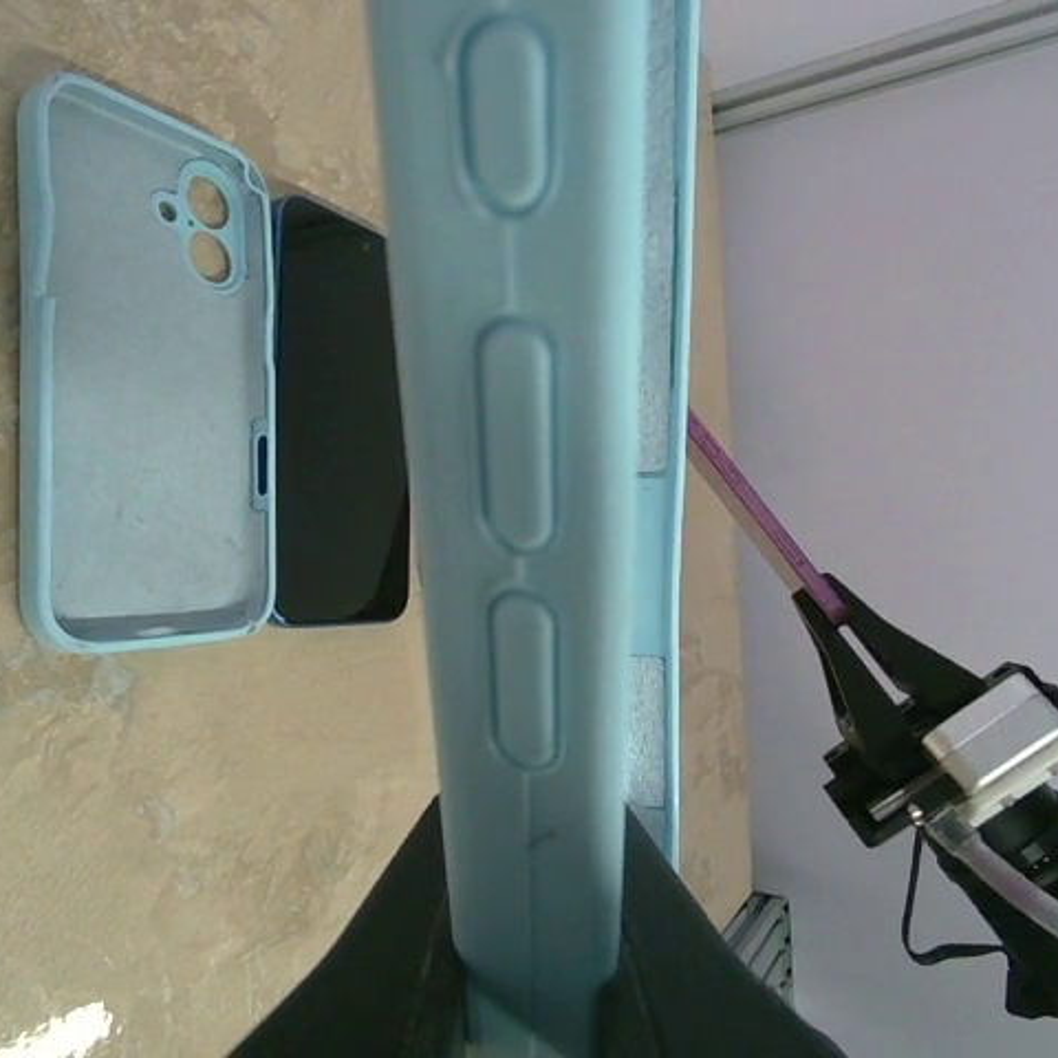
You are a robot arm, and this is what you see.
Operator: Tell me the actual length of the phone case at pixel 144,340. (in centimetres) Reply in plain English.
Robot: The real-world length of the phone case at pixel 144,340 comes to approximately 15.1 cm.
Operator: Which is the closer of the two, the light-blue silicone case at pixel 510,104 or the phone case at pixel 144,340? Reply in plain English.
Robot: Of the phone case at pixel 144,340 and the light-blue silicone case at pixel 510,104, the one nearer the lens is the light-blue silicone case.
